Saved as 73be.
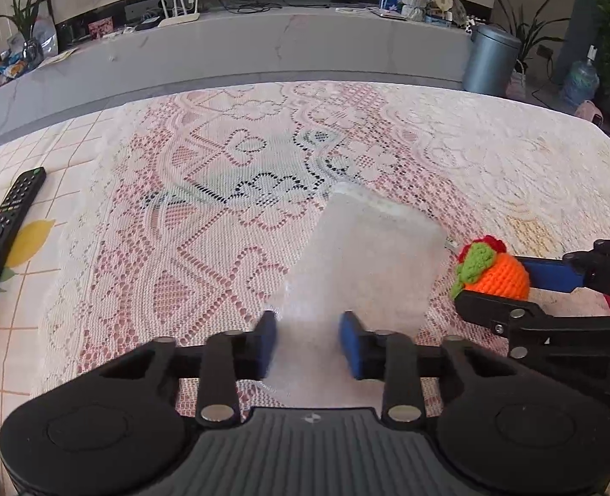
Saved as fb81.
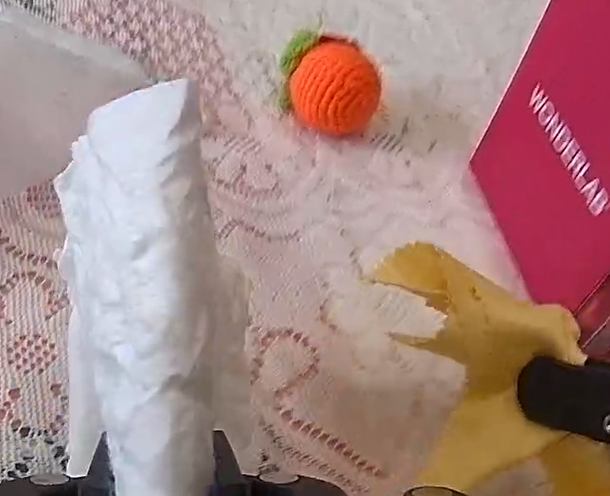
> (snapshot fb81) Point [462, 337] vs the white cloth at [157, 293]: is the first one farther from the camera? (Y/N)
Y
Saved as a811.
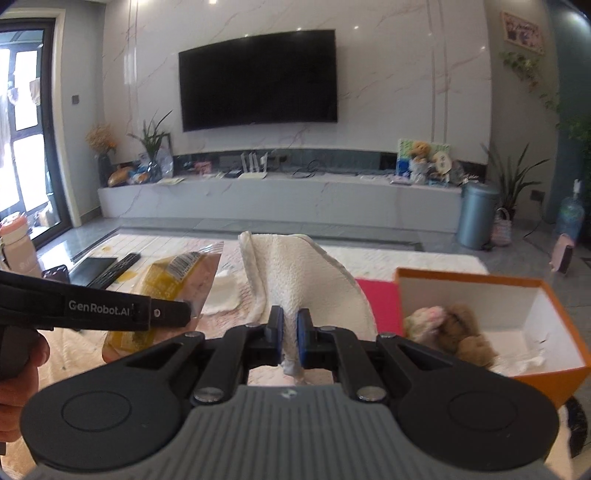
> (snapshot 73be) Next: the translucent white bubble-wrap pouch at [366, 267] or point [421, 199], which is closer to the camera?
The translucent white bubble-wrap pouch at [366, 267]
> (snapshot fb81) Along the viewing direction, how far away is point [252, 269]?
Roughly 26.1 centimetres
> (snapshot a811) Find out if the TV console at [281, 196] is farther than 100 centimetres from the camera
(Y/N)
Y
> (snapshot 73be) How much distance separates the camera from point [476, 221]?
Roughly 22.2 centimetres
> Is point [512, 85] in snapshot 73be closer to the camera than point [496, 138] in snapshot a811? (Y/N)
Y
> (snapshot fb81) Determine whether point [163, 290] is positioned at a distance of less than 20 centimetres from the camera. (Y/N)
Y
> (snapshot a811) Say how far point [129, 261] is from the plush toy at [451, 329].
Roughly 74.5 centimetres
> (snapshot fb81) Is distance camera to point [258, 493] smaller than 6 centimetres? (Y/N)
N
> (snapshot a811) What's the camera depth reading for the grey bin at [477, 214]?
Roughly 143.1 centimetres
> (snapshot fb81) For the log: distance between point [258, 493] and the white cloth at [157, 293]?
Roughly 3.4 centimetres
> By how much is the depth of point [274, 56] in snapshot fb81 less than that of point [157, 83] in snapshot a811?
151.4 centimetres
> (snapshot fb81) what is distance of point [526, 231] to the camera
Roughly 29.8 centimetres
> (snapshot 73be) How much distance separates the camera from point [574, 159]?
Roughly 30.5 centimetres
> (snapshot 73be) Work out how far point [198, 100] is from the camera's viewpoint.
Roughly 32.4 centimetres
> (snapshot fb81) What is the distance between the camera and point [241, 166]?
Roughly 29.5 centimetres
